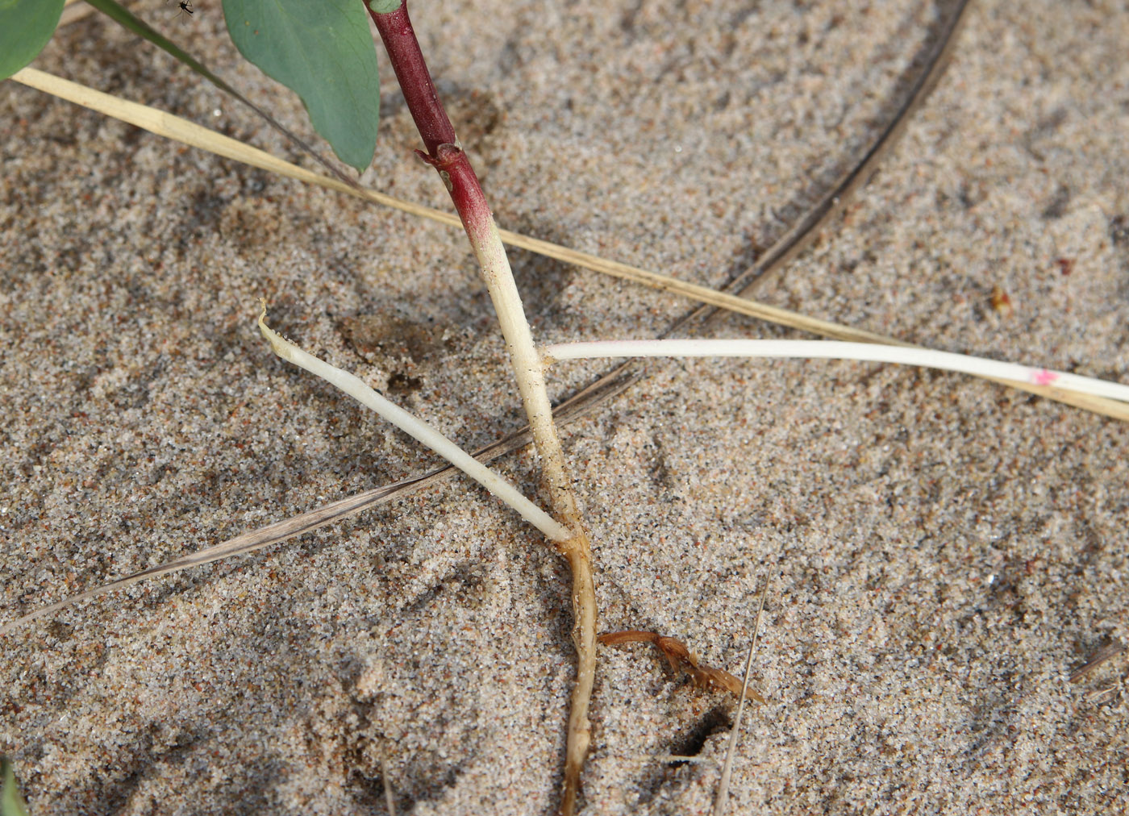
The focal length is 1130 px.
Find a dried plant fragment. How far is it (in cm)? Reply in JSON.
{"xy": [682, 660], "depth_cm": 15.9}
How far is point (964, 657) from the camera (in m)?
0.168
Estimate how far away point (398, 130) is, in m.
0.203
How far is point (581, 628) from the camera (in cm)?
15.6
